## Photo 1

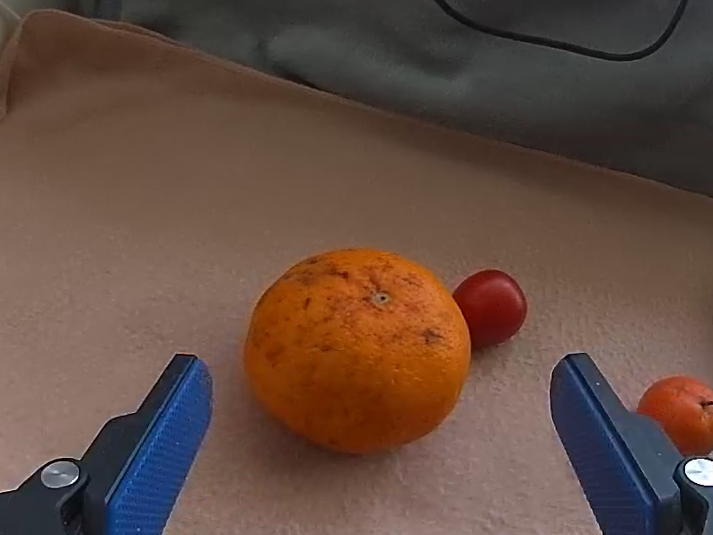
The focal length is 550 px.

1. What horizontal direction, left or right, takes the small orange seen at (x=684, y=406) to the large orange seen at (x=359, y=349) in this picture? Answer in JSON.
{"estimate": "left"}
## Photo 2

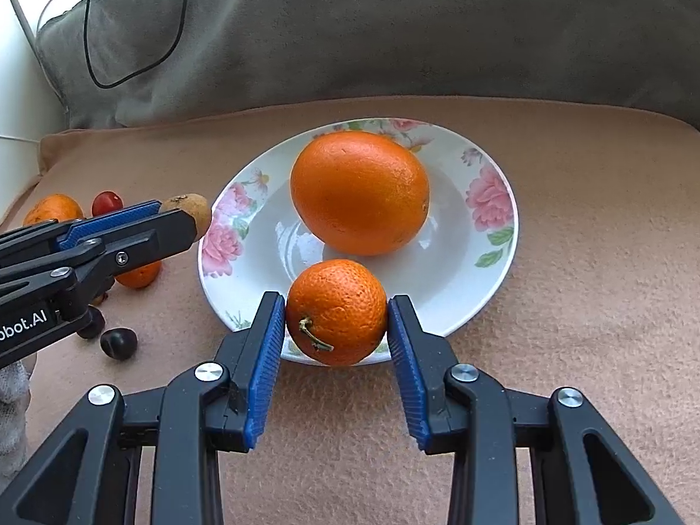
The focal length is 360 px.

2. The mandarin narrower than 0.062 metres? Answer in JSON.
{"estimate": true}
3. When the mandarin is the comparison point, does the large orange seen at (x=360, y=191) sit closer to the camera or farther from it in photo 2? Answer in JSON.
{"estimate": "farther"}
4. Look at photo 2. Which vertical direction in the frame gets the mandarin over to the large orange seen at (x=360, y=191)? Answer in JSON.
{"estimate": "up"}
